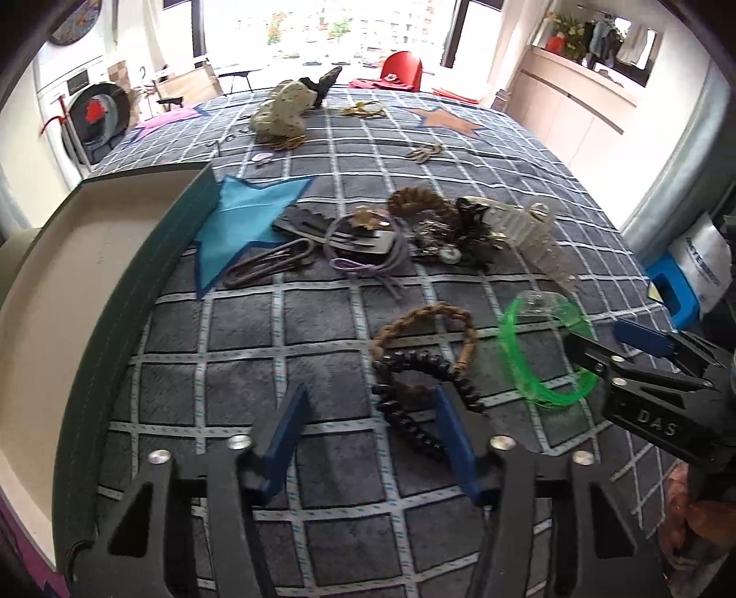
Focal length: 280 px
In camera coordinates, point (253, 265) has a depth of 16.0 centimetres.
The camera is separated from point (435, 485) by 10.9 centimetres.
Seen from the camera, point (328, 306) lies at a depth of 15.2 centimetres.
The depth of point (246, 275) is 15.6 centimetres.
The range from the camera to point (462, 193) is 22.8 centimetres.
The range from the camera to point (517, 238) is 18.9 centimetres.
